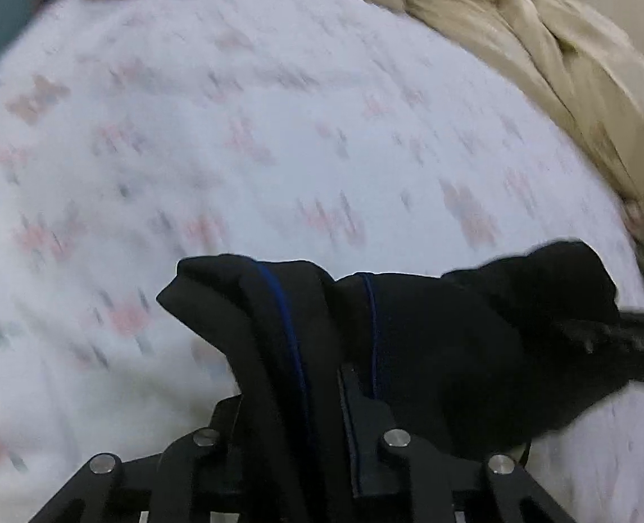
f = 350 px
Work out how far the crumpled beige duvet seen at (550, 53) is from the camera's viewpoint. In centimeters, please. 55.1
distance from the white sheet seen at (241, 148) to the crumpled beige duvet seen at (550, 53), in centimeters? 76.2
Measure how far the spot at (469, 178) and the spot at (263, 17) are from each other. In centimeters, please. 39.1
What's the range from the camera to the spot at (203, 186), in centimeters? 22.6
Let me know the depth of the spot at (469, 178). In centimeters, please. 33.8
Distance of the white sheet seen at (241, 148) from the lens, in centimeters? 26.0
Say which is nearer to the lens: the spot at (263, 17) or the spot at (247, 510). spot at (247, 510)
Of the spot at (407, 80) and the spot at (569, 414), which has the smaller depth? spot at (569, 414)
